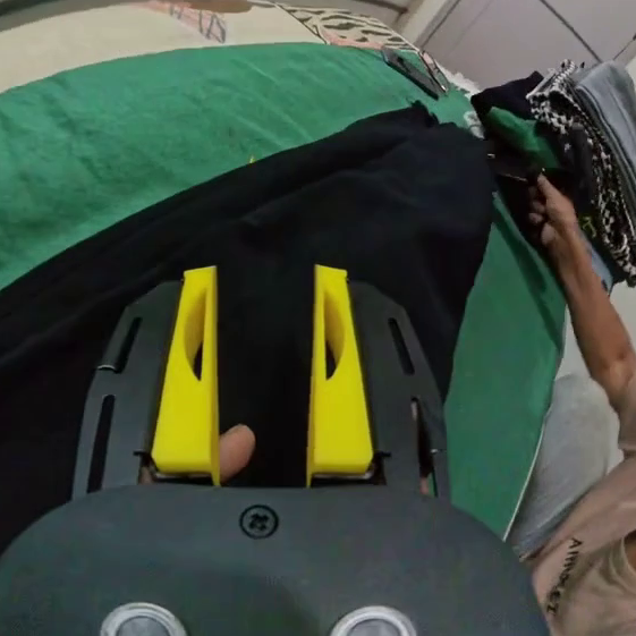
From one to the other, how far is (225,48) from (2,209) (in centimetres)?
38.2

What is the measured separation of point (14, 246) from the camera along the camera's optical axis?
17.2cm

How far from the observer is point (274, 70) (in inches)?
14.71

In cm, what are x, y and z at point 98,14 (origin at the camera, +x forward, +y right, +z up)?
(27.4, -33.9, 48.5)

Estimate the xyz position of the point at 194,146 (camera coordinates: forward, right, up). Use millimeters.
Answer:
(275, -122, 172)

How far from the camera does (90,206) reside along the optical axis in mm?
213

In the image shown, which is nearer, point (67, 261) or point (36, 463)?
point (36, 463)

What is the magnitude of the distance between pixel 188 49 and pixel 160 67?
2.95 inches

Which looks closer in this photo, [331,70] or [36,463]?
[36,463]

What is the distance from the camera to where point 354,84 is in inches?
18.57

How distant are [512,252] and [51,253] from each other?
693mm

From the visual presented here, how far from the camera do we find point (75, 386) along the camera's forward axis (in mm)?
172

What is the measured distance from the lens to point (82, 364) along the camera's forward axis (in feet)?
0.588

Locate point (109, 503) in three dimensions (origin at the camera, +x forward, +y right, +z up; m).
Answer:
(0.046, -0.037, -0.036)

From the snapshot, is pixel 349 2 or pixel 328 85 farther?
pixel 349 2

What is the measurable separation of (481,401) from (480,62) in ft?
8.214

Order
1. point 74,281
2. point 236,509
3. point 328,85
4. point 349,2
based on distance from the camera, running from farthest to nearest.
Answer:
point 349,2 → point 328,85 → point 74,281 → point 236,509

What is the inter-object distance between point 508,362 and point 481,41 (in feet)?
8.058

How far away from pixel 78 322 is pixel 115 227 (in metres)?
0.087

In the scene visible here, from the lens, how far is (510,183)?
1.983 feet

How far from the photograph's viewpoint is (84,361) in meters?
0.180

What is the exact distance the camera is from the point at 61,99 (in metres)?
0.202

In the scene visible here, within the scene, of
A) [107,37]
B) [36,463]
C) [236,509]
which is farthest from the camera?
[107,37]
